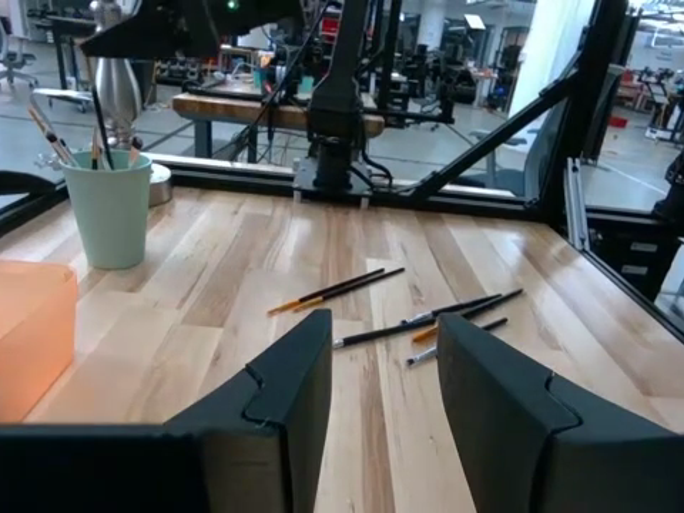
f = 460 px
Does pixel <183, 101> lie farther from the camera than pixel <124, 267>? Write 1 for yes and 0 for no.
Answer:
1
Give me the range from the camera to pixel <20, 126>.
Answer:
roughly 412.6 centimetres
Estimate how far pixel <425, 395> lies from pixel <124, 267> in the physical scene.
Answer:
roughly 33.6 centimetres
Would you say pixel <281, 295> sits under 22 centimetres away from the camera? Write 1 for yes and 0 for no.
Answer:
0
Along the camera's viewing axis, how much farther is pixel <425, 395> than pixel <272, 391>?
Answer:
roughly 28.5 centimetres
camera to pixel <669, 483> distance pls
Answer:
roughly 4.0 centimetres
